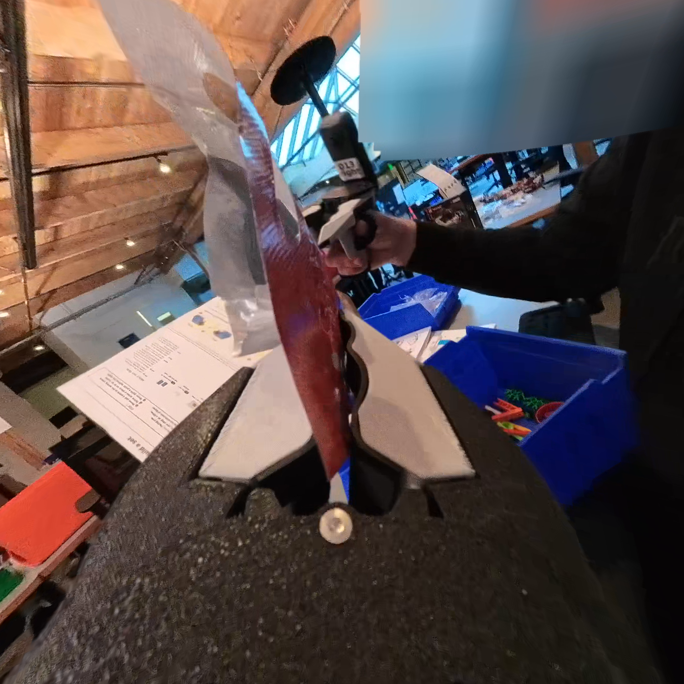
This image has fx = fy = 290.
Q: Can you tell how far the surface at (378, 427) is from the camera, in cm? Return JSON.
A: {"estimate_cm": 7.4}
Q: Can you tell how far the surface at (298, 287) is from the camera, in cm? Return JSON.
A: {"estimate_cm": 7.8}
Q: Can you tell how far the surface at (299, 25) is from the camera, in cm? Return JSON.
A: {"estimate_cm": 341.3}
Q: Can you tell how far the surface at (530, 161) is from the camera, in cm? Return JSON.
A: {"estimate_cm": 285.3}
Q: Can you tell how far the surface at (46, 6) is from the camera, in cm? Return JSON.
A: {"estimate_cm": 195.9}
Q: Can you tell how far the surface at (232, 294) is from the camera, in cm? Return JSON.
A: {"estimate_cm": 8.9}
